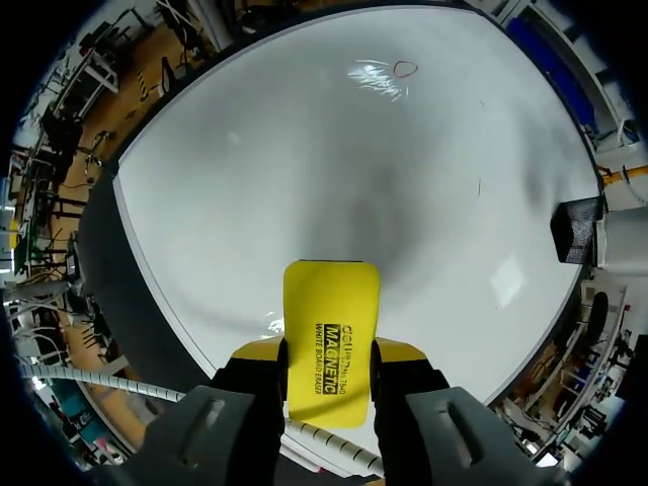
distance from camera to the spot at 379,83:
17.2 cm
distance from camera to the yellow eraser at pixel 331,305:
10.3 cm
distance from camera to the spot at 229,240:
17.3 cm
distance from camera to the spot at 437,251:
17.4 cm
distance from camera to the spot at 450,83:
17.2 cm
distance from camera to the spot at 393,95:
17.2 cm
